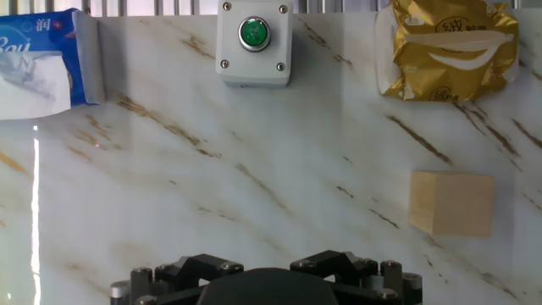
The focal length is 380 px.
- the green button physical width: 0.023 metres.
- distance from camera to the green button: 0.339 metres.
